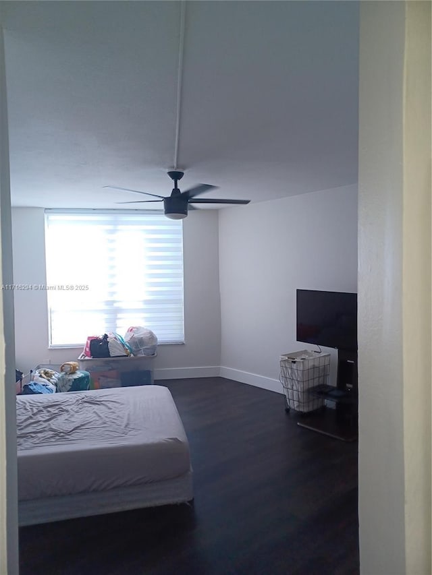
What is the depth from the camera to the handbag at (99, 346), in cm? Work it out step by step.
Edge pixels: (105, 333), (105, 358)
True size across the line of sight ≈ 32.3 cm
Size in pixels = 358 − 333 = 25 px
Focal length ≈ 390 px
Depth = focal length × true size / size in pixels = 390 × 32.3 / 25 = 503.9 cm
